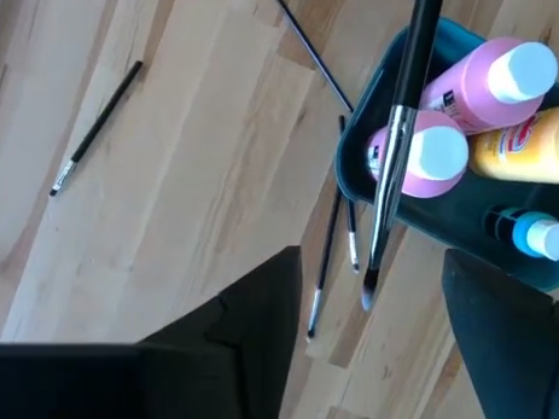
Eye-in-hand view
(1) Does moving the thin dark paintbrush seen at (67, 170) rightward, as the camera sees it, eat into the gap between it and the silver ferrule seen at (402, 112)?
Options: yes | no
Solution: yes
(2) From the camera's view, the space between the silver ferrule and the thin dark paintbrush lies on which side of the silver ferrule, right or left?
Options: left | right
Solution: left
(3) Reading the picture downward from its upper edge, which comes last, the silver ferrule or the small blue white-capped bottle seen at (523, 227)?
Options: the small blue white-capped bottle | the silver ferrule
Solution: the small blue white-capped bottle
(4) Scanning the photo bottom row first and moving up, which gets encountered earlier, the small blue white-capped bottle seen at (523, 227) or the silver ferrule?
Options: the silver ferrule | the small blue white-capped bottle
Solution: the small blue white-capped bottle
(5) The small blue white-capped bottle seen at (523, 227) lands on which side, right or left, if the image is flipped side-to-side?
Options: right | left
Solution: left
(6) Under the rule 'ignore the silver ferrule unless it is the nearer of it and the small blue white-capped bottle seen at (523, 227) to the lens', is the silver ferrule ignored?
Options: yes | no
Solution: no
